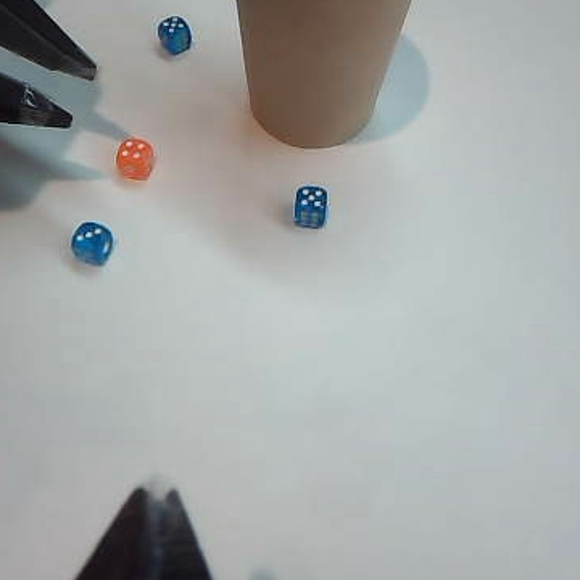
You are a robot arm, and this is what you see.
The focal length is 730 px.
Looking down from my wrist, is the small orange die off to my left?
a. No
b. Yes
b

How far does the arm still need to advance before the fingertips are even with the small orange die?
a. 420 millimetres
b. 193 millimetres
b

